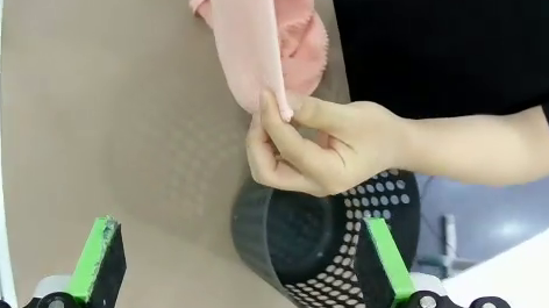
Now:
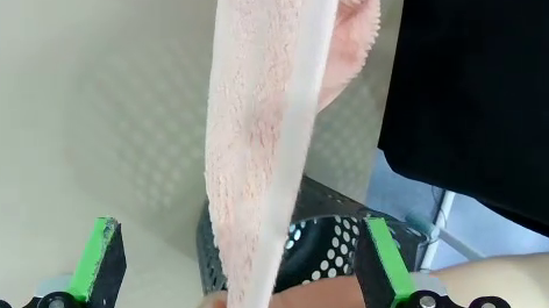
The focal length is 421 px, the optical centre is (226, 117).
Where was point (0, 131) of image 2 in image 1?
[50, 173]
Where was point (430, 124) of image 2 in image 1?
[389, 99]
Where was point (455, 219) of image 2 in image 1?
[465, 248]
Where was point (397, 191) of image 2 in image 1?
hidden
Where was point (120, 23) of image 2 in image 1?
[135, 74]
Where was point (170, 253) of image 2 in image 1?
[214, 261]
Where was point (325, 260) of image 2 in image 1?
[347, 235]
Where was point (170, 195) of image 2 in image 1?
[202, 206]
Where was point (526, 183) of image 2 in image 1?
[471, 90]
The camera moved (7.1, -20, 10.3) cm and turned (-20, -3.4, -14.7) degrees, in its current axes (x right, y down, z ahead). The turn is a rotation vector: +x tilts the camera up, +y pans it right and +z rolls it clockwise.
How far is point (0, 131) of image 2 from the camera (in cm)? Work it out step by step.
In image 1: (50, 173)
Lens distortion: too large to triangulate
Estimated depth ≈ 47.1 cm
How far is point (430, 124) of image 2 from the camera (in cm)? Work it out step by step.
In image 1: (389, 99)
Lens distortion: too large to triangulate
Estimated depth ≈ 55.0 cm
